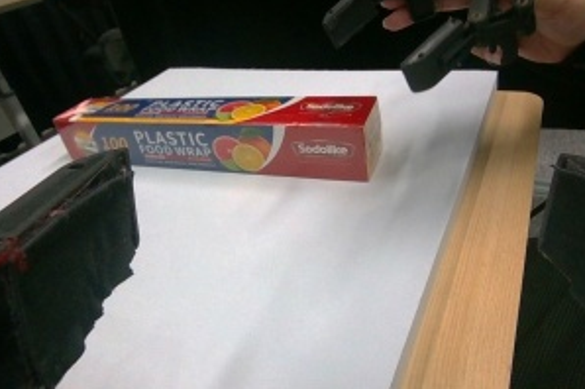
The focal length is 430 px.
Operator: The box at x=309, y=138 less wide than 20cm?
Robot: Yes.
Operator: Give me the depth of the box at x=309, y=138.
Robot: 34.3cm.
